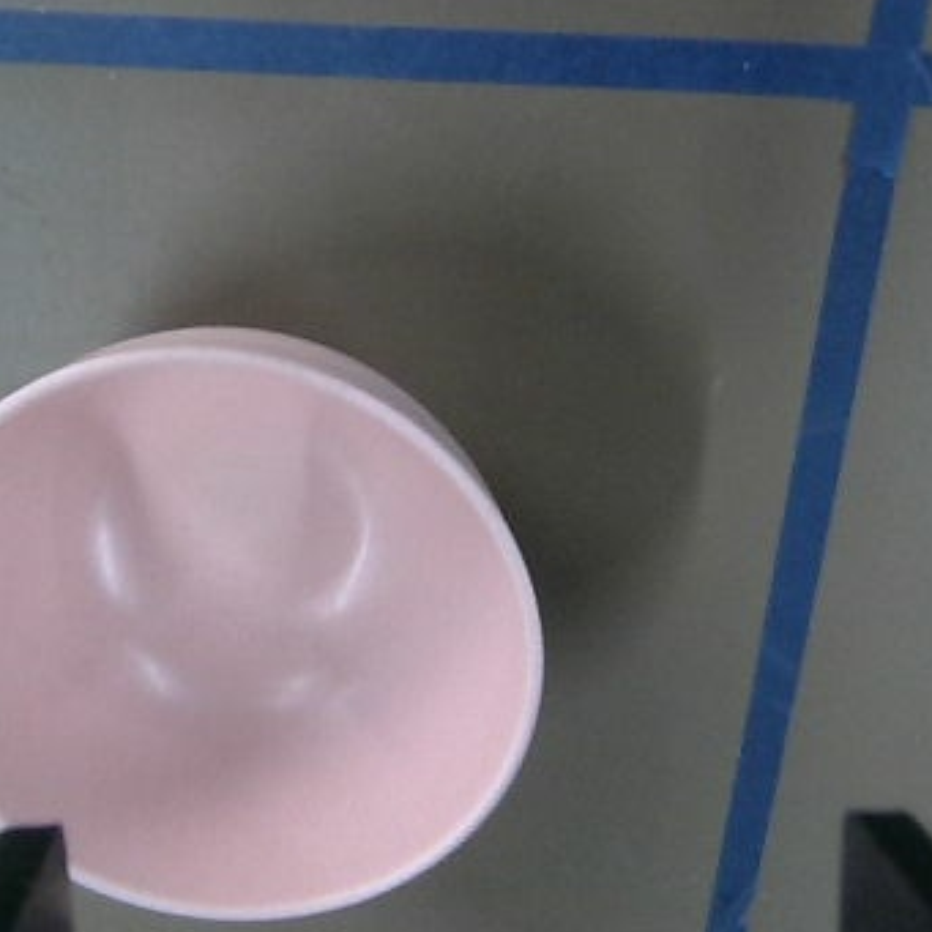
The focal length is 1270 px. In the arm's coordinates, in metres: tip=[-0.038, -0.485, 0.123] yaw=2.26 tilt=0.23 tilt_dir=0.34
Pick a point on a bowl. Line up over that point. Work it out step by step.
Bowl: at (217, 629)
Where the gripper would land: (453, 527)
Offset right in the image ≈ -0.052 m
Offset up in the image ≈ -0.035 m
Image right, in the arm's axes = (cos(yaw), sin(yaw)) = (cos(2.26), sin(2.26)) = (-0.636, 0.772)
Image up, in the arm's axes = (-sin(yaw), cos(yaw)) = (-0.772, -0.636)
Move = offset right * image right + offset up * image up = -0.052 * (-0.636, 0.772) + (-0.035) * (-0.772, -0.636) = (0.060, -0.018) m
Target = tip + move = (-0.038, -0.485) + (0.060, -0.018) = (0.022, -0.503) m
Distance to move = sqrt(0.060^2 + (-0.018)^2) = 0.063 m
Lined up before the move (within 0.02 m)? 0.063 >= 0.02, so no
